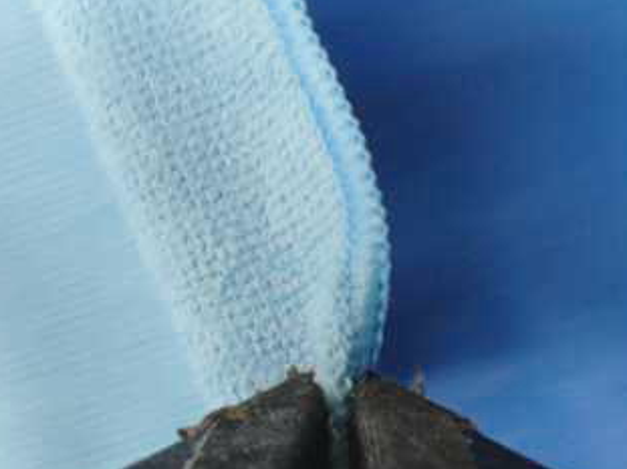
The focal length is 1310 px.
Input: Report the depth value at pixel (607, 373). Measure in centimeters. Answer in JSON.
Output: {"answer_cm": 22.1}
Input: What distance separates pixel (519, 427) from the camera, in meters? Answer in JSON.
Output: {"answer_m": 0.219}
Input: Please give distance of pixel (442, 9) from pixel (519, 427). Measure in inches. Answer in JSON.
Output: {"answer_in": 2.9}
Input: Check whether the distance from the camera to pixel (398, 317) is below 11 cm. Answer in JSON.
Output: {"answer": false}
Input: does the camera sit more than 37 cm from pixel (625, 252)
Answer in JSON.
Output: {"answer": false}
